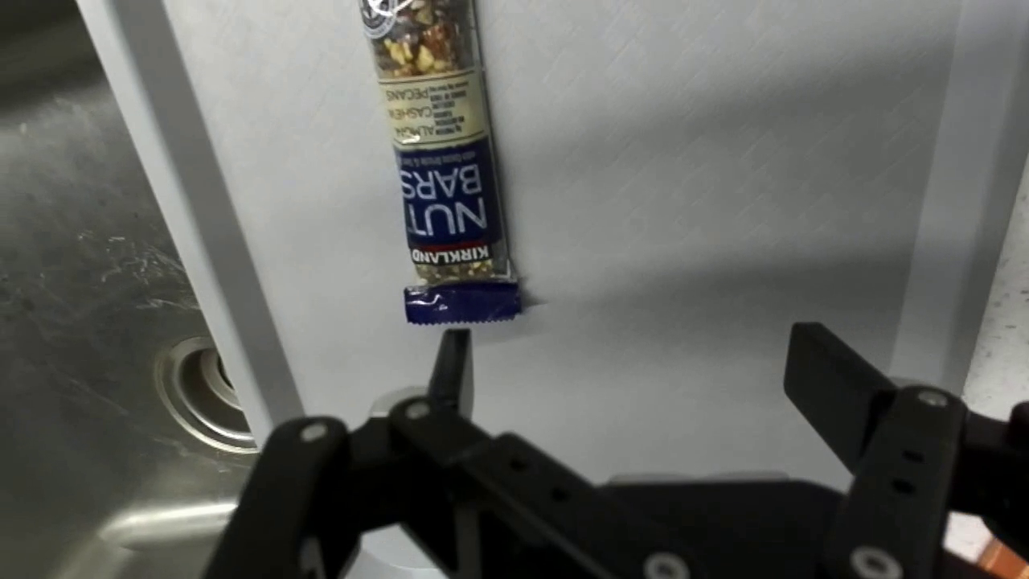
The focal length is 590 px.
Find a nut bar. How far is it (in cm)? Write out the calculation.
Location: (446, 176)
Edge pixels: (397, 165), (494, 150)
Size in the image = √((494 − 397)² + (165 − 150)²) = 98 px
Physical size ≈ 3.5 cm
Depth = focal length × physical size ÷ size in the image = 590 × 3.5 ÷ 98 = 21.1 cm
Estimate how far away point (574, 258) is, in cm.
23.6
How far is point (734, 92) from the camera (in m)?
0.202
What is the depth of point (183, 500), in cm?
53.0
